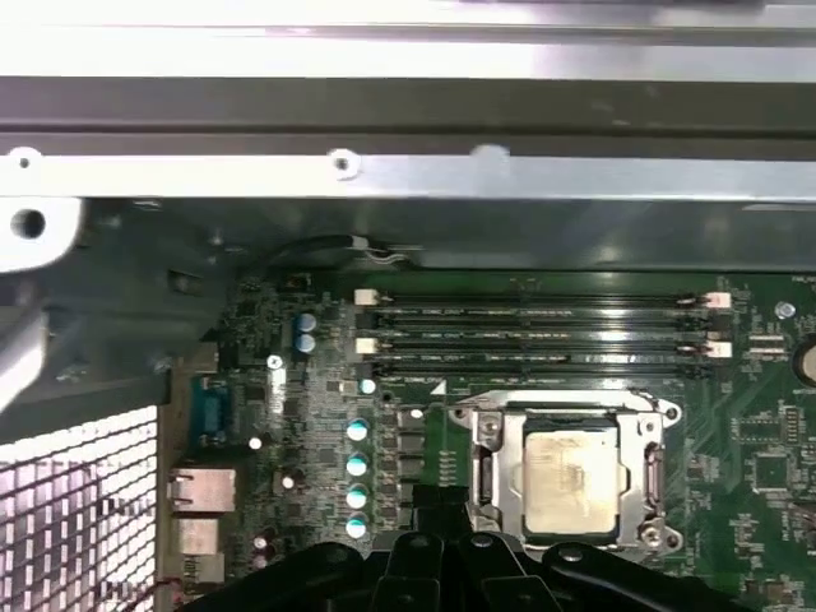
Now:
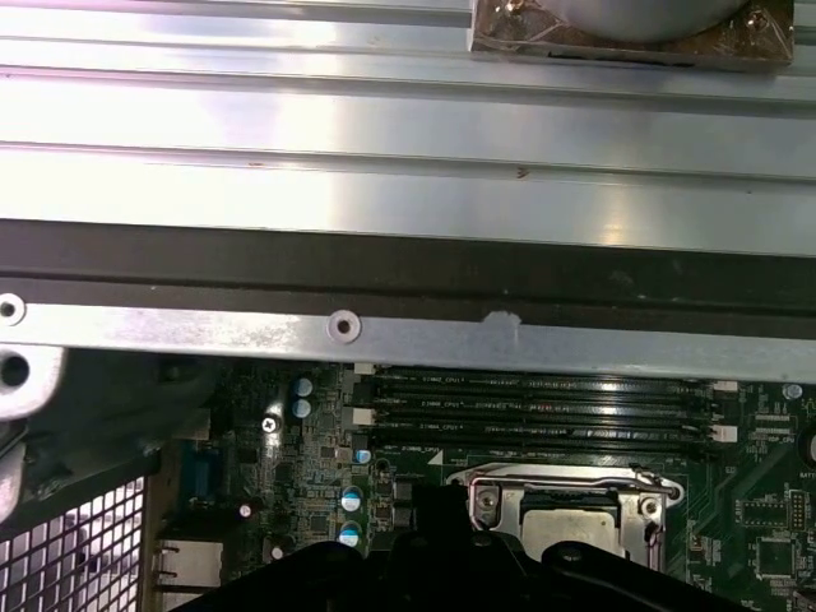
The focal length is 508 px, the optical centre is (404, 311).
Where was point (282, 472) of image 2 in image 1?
[289, 407]
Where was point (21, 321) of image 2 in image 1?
[37, 174]
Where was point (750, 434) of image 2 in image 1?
[744, 354]
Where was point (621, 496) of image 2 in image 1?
[620, 417]
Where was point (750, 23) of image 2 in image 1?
out of view
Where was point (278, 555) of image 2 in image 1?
[289, 485]
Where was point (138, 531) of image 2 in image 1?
[153, 457]
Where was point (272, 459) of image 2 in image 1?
[279, 395]
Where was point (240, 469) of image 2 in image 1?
[248, 406]
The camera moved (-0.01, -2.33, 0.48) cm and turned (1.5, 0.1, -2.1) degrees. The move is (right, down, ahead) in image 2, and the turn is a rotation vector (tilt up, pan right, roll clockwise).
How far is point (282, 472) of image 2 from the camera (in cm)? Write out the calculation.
Same point in image 1: (289, 407)
Lens distortion: small
Corrected for the turn = (289, 407) rotated by (-1.5, -0.1, 2.1) degrees = (284, 417)
Disparity in y = 417 - 472 = -55 px
Pixels from centre = 417 - 311 = 106 px
Depth = (focal length * move down - pixels from centre * move ahead) / disparity = (508 * (-2.33) - 106 * 0.48) / (-55) = (-1183.64 - 50.88) / (-55) = -1234.52 / (-55) = 22.4 cm
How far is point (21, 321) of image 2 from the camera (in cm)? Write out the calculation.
Same point in image 1: (37, 174)
Lens distortion: small
Corrected for the turn = (37, 174) rotated by (-1.5, -0.1, 2.1) degrees = (43, 175)
Disparity in y = 175 - 321 = -146 px
Pixels from centre = 175 - 311 = -136 px
Depth = (focal length * move down - pixels from centre * move ahead) / disparity = (508 * (-2.33) - (-136) * 0.48) / (-146) = (-1183.64 - (-65.28)) / (-146) = -1118.36 / (-146) = 7.7 cm
